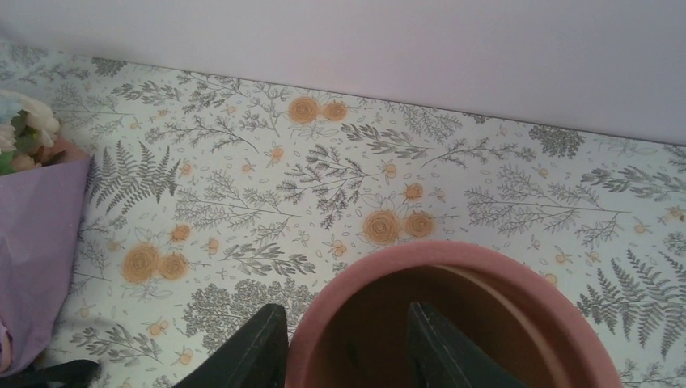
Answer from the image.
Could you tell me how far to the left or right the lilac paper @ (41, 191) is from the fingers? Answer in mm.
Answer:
left: 333
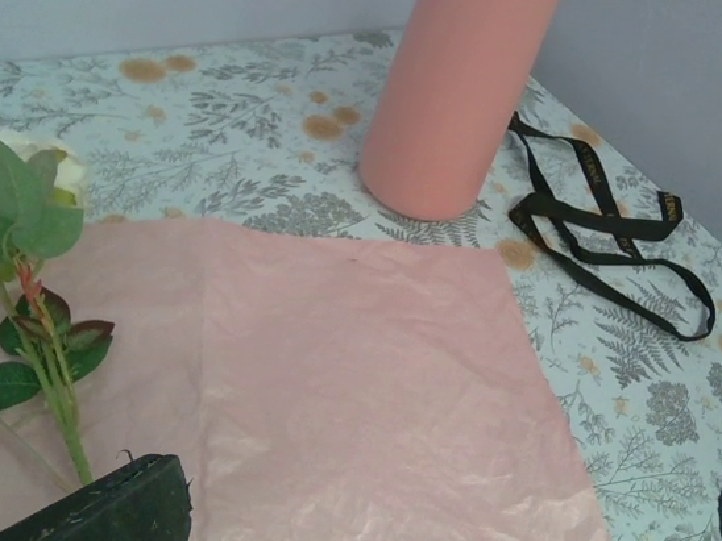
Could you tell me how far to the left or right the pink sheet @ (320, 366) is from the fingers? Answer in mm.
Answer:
left: 96
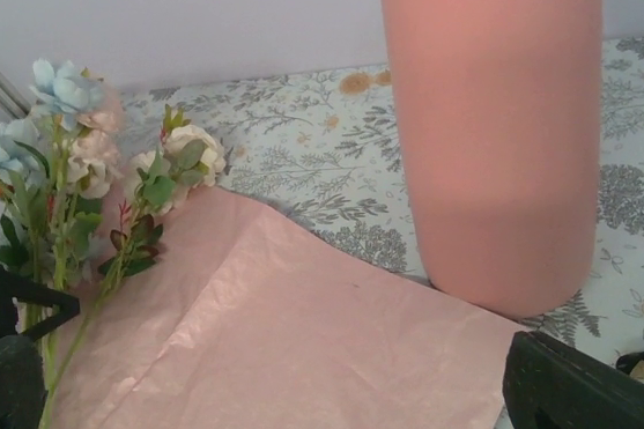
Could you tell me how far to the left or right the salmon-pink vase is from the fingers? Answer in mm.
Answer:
right: 85
